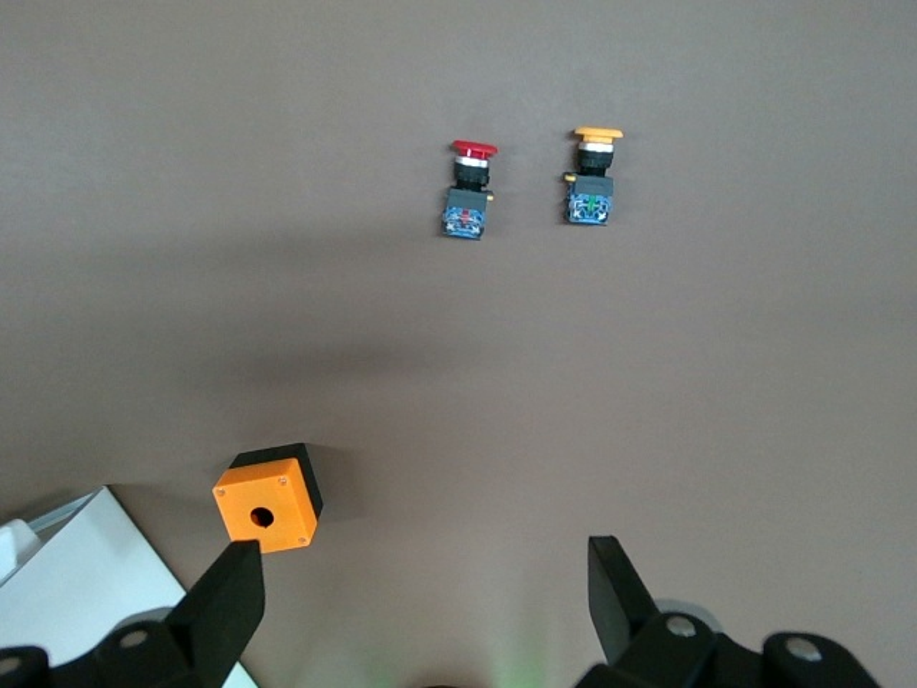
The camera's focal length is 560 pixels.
- find the forward offset of the orange box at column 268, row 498 from the fingertips along the gripper's axis
Options: 328 millimeters | 198 millimeters | 120 millimeters
- 328 millimeters
- By how much, and which way, is the orange box off to the side of the gripper?
Options: 161 millimeters left | 161 millimeters right
- 161 millimeters left
